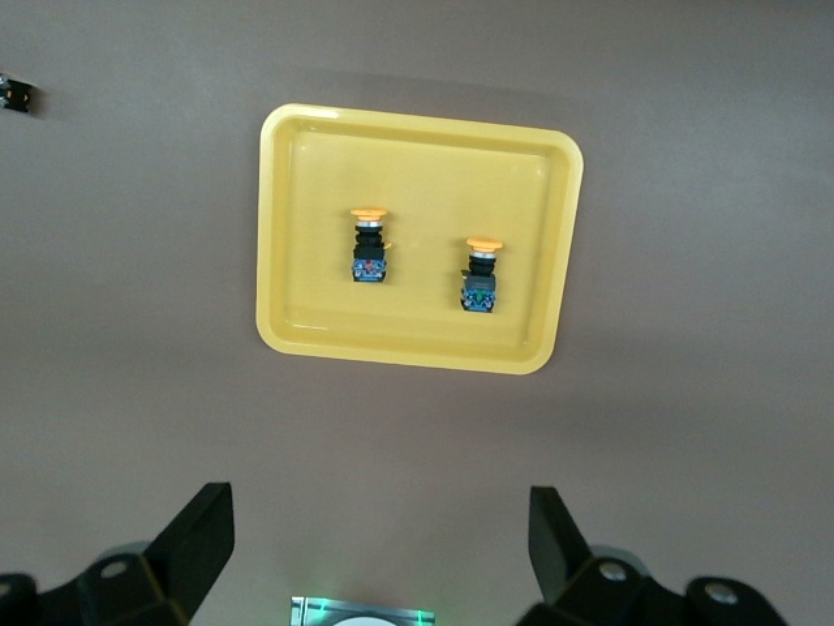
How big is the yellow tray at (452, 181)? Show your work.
Real size: about 32.9 cm
Edges: (260, 225), (568, 254)
Size in the image = sqrt((568 - 260)^2 + (254 - 225)^2) = 309 px
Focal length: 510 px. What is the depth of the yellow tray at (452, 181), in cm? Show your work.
Distance = focal length * real size / size in the image = 510 * 32.9 / 309 = 54.3 cm
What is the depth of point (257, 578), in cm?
66.9
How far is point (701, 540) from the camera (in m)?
0.653
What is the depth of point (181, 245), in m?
0.566
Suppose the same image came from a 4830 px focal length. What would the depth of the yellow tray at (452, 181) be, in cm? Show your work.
Distance = focal length * real size / size in the image = 4830 * 32.9 / 309 = 514.3 cm
